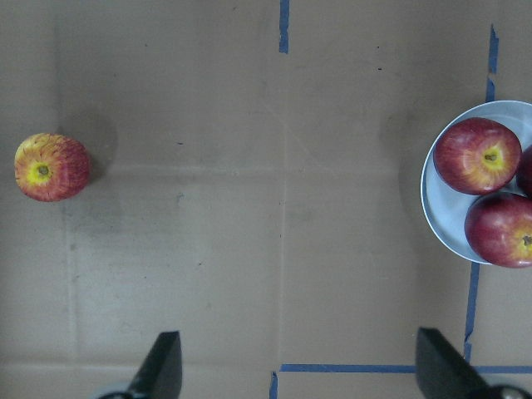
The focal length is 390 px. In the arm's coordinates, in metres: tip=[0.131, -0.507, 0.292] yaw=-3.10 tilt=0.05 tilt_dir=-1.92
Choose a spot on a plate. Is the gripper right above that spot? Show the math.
Plate: at (445, 205)
Spot straight below the gripper: (275, 236)
Gap right in the image: about 0.196 m
Gap up in the image: about 0.033 m
Image right, in the arm's axes = (cos(yaw), sin(yaw)) = (cos(-3.10), sin(-3.10)) = (-0.999, -0.042)
Image up, in the arm's axes = (-sin(yaw), cos(yaw)) = (0.042, -0.999)
Move = gap right * image right + gap up * image up = 0.196 * (-0.999, -0.042) + 0.033 * (0.042, -0.999) = (-0.194, -0.041) m
Goal = tip + move = (0.131, -0.507) + (-0.194, -0.041) = (-0.063, -0.548) m
Distance to move = sqrt((-0.194)^2 + (-0.041)^2) = 0.198 m
Lined up (within 0.02 m)? 0.198 >= 0.02, so no
